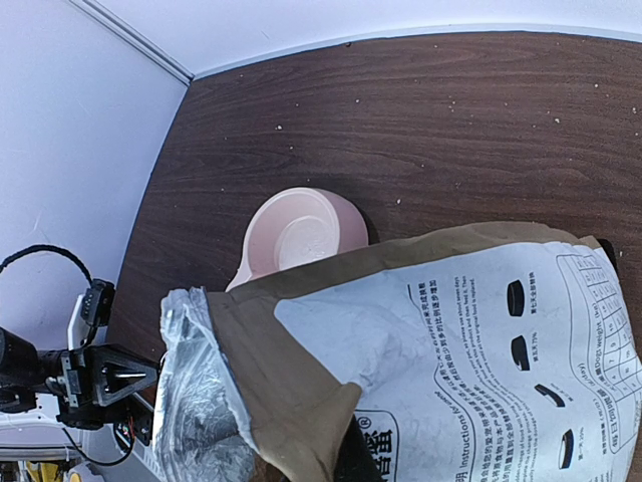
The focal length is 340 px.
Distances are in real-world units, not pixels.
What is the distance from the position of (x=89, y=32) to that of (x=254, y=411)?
2.832 feet

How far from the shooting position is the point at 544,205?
0.315 meters

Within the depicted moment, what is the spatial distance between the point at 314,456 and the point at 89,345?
360 millimetres

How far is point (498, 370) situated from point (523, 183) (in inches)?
11.15

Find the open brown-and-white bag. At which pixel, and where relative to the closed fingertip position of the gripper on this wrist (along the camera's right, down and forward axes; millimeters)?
[451, 332], offset (50, -16, 38)

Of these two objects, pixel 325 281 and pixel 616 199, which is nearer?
pixel 325 281

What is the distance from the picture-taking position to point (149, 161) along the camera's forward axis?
750 mm

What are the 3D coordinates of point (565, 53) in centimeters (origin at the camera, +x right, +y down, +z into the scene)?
(32.6, -25.2, 33.5)

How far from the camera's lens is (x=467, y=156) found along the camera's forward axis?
1.221ft

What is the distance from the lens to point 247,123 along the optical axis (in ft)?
1.907

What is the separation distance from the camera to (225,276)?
50.0cm

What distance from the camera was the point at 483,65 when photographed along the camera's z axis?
39.2 cm

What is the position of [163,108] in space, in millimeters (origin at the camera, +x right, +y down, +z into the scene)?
(-415, -331, 756)

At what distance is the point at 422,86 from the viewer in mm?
428

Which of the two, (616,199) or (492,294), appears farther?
(616,199)

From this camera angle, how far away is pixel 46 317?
55.2 centimetres

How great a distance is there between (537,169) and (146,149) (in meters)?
0.804

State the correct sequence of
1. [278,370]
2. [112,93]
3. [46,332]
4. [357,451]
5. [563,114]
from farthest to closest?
[112,93]
[46,332]
[563,114]
[278,370]
[357,451]
